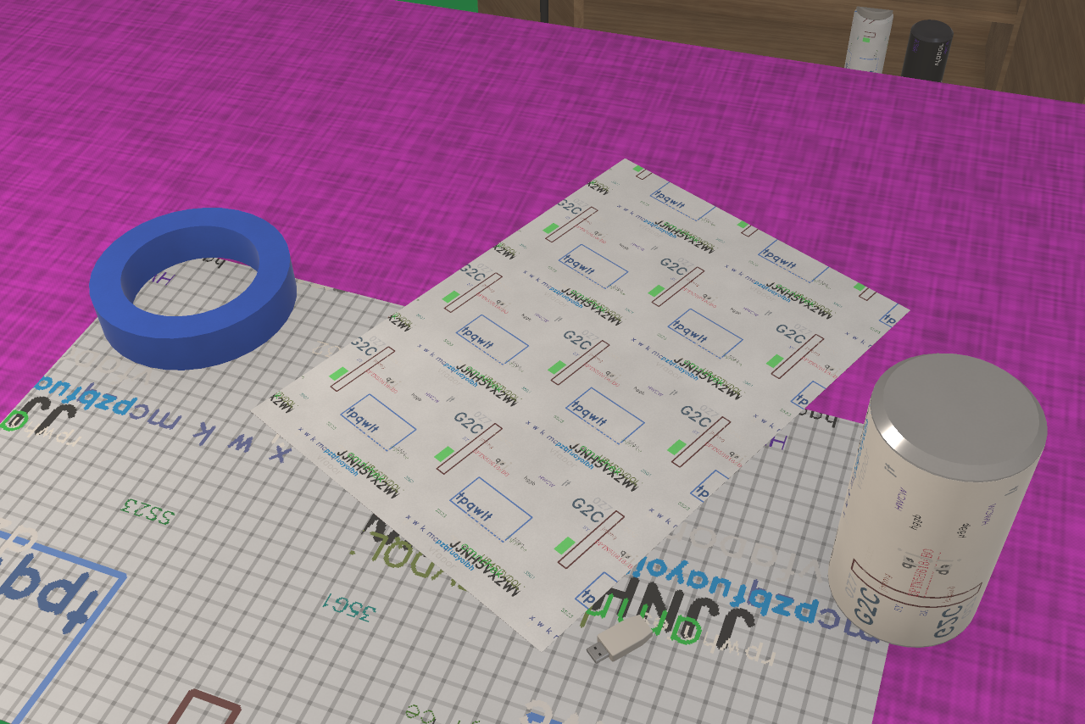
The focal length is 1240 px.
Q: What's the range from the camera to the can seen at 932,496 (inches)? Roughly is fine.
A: 18 inches
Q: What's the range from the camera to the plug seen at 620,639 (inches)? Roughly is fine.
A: 21 inches
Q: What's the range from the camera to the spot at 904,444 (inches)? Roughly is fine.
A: 18 inches
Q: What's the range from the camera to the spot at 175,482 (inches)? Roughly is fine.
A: 24 inches
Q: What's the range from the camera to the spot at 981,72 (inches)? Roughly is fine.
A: 83 inches
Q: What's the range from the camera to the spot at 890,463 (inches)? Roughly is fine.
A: 19 inches
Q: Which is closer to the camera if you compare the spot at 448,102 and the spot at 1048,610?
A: The spot at 1048,610
